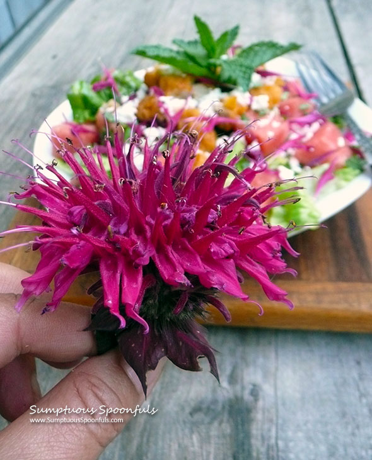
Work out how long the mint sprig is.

10.0 centimeters

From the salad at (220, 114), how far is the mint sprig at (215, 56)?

4.8 centimeters

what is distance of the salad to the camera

38.8 centimeters

